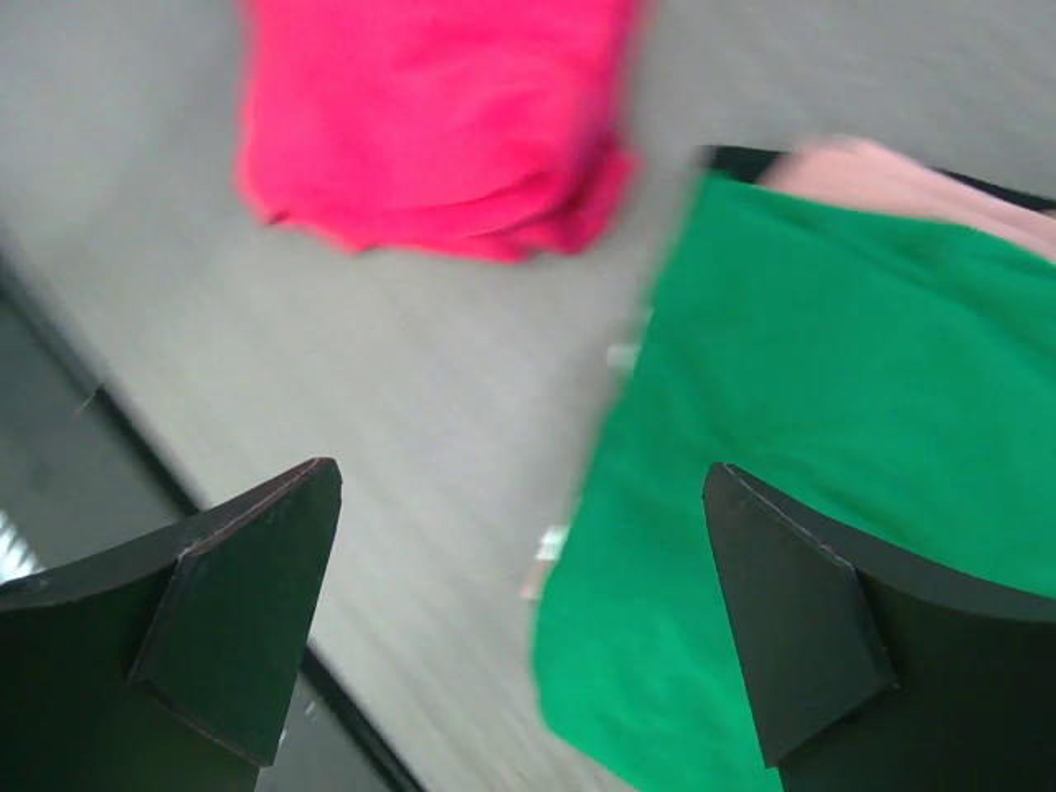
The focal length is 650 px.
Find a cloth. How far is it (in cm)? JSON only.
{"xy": [441, 124], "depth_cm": 27.6}
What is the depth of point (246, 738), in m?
0.102
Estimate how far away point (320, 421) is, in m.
0.367
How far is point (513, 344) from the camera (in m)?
0.341
